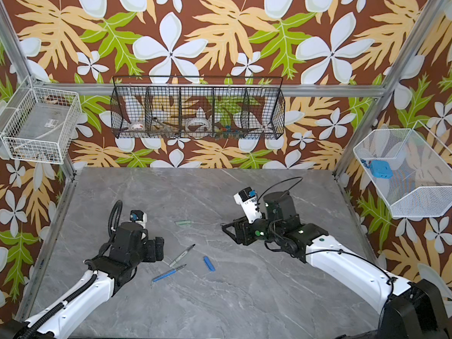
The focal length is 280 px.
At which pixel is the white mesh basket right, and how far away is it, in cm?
(411, 168), 84.9 cm
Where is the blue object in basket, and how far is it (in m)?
(379, 169), 0.870 m
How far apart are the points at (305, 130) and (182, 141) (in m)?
0.490
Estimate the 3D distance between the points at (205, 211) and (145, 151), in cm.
36.6
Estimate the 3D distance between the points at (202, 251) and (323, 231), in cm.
46.9
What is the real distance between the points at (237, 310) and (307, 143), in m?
0.727
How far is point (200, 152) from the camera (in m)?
1.182
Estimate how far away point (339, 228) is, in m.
1.051
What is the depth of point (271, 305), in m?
0.875
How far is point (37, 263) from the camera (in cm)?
101.2
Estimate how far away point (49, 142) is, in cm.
77.4
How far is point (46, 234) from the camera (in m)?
1.080
